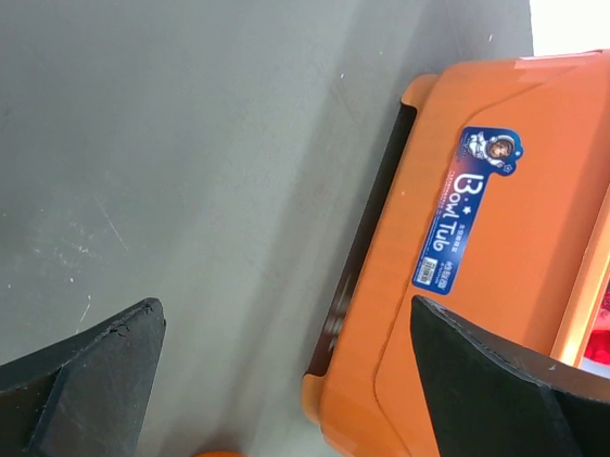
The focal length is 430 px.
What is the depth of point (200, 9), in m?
0.192
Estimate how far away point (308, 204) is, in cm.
29.3
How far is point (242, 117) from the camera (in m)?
0.228
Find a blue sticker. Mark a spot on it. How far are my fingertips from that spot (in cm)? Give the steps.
Where the fingertips would meet: at (285, 307), depth: about 14.9 cm
Blue sticker: at (487, 151), depth: about 28.7 cm
Ahead = object depth - fingertip depth = 28.7 - 14.9 = 13.8 cm
Right of the fingertips: about 13.9 cm
Down from the fingertips: about -8.8 cm
Total distance = sqrt(ahead^2 + right^2 + down^2) = sqrt(13.8^2 + 13.9^2 + (-8.8)^2) = 21.5 cm
